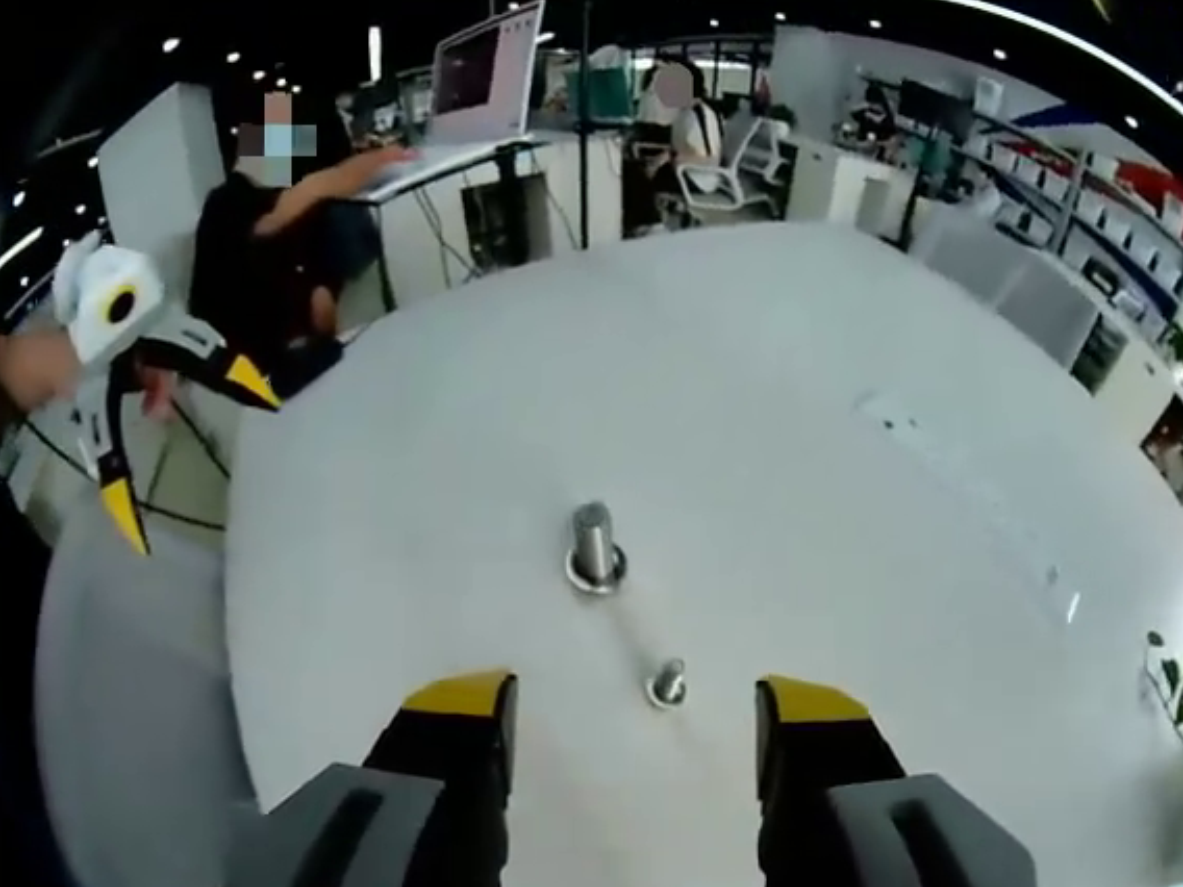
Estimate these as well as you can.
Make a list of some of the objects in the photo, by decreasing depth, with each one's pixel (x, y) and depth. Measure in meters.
white office chair: [763, 157]; 2.327 m
white cabinet: [811, 192]; 2.264 m
white desk: [829, 182]; 2.096 m
white office chair: [734, 192]; 1.833 m
white desk: [423, 232]; 1.512 m
silver metal bolt: [594, 561]; 0.234 m
silver metal bolt: [667, 688]; 0.205 m

